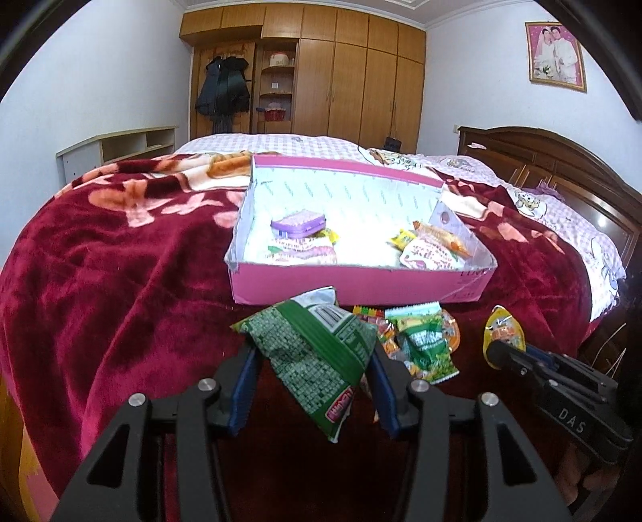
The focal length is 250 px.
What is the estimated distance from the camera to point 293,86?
2.244m

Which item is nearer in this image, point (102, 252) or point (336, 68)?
point (102, 252)

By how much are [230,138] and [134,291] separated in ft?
3.408

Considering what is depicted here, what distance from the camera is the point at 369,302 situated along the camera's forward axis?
0.221 metres

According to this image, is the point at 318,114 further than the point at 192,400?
Yes

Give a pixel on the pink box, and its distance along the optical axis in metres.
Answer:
(362, 284), 0.203 metres

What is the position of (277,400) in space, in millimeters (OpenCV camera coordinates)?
(-23, 86, 153)

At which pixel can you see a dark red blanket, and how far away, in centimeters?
(121, 282), 18.5 centimeters

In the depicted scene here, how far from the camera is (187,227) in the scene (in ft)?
0.859

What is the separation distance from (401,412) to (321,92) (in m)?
3.078

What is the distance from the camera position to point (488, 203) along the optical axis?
1.997 feet

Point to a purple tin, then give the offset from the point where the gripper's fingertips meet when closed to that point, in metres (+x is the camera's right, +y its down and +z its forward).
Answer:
(298, 225), offset (-0.012, -0.086, 0.121)

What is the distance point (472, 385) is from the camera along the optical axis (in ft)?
0.517

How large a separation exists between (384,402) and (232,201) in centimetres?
36.8

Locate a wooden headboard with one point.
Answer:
(562, 168)

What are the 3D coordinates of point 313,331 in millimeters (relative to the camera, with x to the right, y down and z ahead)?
(1, 22, 93)

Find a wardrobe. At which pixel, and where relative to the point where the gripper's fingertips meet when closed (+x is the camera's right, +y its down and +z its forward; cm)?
[341,81], offset (35.8, -228.0, 206.7)

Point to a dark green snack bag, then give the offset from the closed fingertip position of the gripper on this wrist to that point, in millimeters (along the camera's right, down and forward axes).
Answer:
[317, 358], offset (3, -3, -42)

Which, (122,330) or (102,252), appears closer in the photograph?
(122,330)

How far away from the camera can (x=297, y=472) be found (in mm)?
110

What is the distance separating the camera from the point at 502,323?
147 mm

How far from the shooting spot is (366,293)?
21.1 centimetres

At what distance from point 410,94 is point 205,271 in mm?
3351
